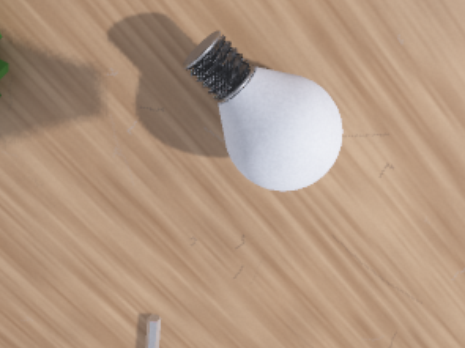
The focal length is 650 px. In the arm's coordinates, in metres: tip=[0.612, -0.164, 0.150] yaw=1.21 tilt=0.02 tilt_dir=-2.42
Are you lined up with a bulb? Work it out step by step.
Bulb: at (268, 117)
Where the gripper would land: (262, 150)
Gap right in the picture ≈ 0.001 m
Gap up in the picture ≈ 0.008 m
Picture right, in the arm's axes = (cos(yaw), sin(yaw)) = (cos(1.21), sin(1.21)) = (0.353, 0.936)
Picture up, in the arm's axes = (-sin(yaw), cos(yaw)) = (-0.936, 0.353)
Move = gap right · picture right + gap up · picture up = 0.001 · (0.353, 0.936) + 0.008 · (-0.936, 0.353) = (-0.007, 0.004) m
Target = tip + move = (0.612, -0.164) + (-0.007, 0.004) = (0.605, -0.160) m
Length of the move = √((-0.007)² + 0.004²) = 0.008 m
Lined up (within 0.02 m)? 0.008 < 0.02, so yes
